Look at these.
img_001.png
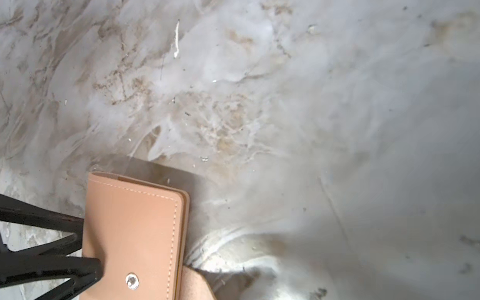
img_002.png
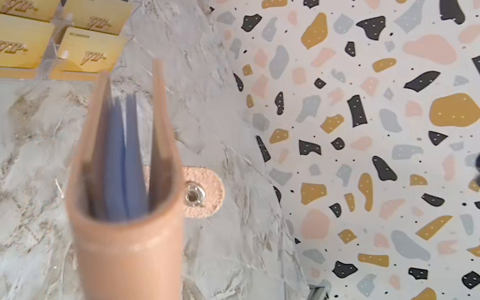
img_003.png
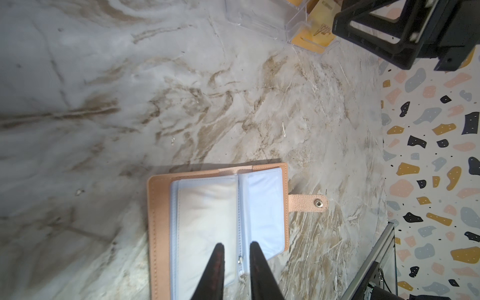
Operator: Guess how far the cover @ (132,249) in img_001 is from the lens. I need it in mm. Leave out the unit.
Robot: 140
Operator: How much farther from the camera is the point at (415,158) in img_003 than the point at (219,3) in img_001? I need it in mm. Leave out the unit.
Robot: 382
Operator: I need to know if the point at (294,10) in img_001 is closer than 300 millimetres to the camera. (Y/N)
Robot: Y
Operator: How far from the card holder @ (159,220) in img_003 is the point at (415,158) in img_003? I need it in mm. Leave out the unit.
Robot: 733
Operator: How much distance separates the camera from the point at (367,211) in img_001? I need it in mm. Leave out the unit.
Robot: 113
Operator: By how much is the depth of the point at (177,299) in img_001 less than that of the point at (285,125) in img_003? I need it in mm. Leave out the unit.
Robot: 90
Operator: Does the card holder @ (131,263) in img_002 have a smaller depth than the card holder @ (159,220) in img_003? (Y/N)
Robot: Y
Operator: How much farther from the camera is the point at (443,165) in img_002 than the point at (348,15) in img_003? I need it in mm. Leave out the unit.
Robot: 586
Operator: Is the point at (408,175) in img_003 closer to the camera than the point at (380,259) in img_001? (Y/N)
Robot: N
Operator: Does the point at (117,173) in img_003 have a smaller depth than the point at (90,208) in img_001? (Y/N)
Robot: Y
